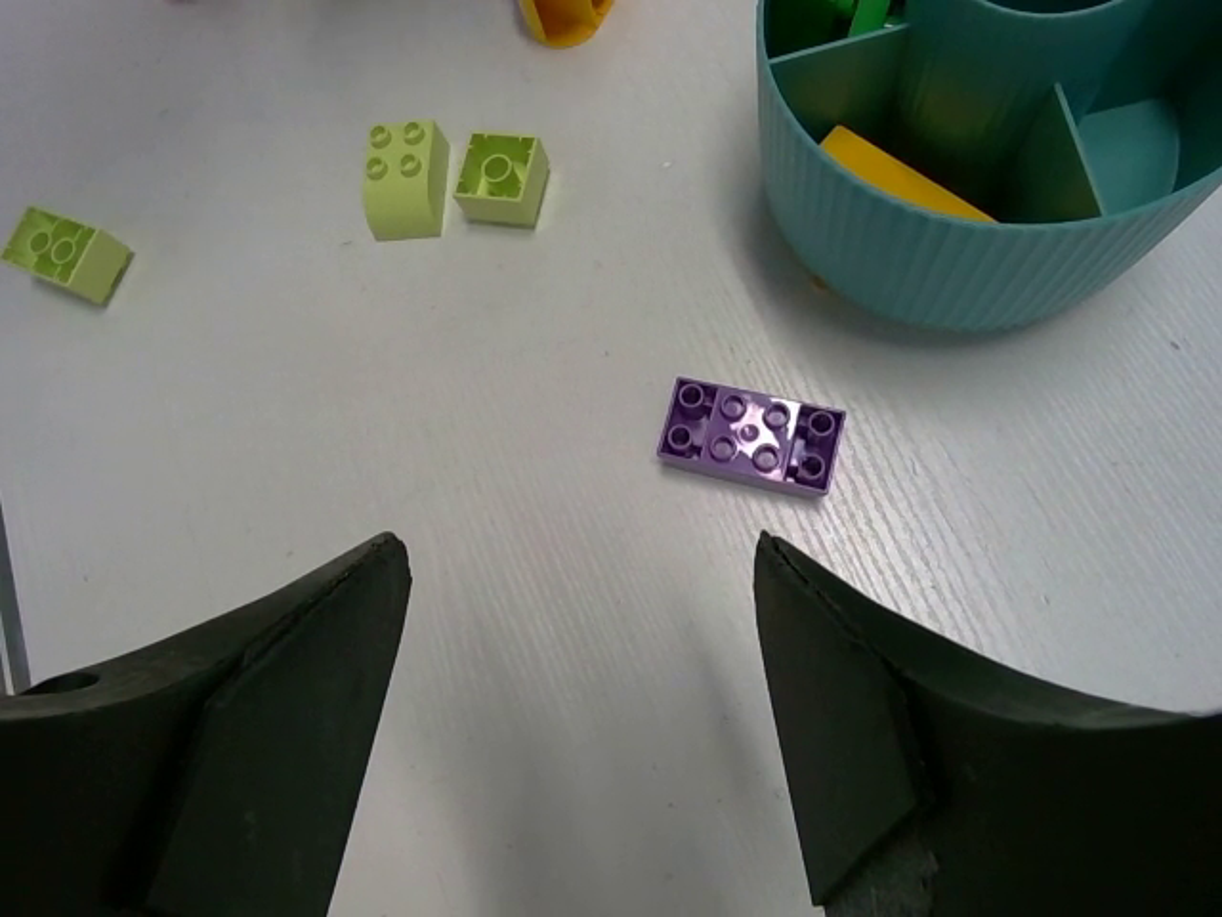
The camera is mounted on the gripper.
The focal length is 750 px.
the purple lego @ (732, 434) end-to-end length	0.06 metres
the purple lego @ (732, 434) real width	0.03 metres
